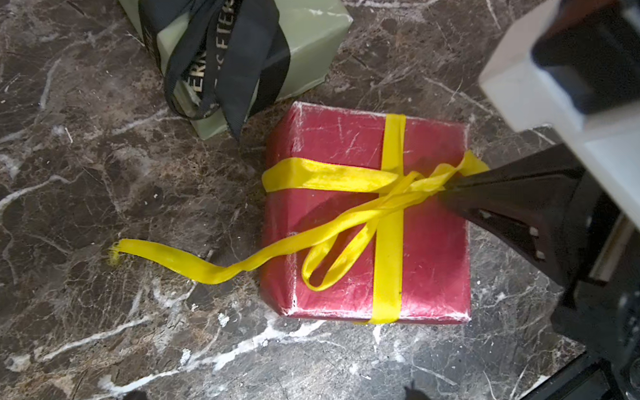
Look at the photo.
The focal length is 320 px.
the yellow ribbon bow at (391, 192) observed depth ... 21.7 centimeters
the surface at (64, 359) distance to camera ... 20.7 centimeters
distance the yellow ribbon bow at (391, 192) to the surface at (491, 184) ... 5.4 centimeters
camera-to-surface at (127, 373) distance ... 21.9 centimeters
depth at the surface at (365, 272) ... 20.9 centimeters
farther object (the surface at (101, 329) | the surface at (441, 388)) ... the surface at (441, 388)
